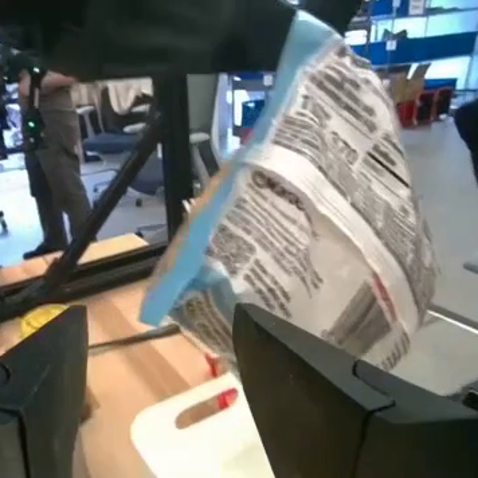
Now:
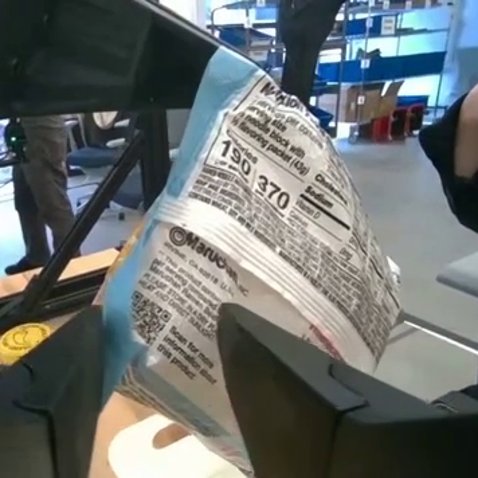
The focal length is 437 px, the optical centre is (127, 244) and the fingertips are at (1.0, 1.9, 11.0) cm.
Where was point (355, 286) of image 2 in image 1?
[411, 242]
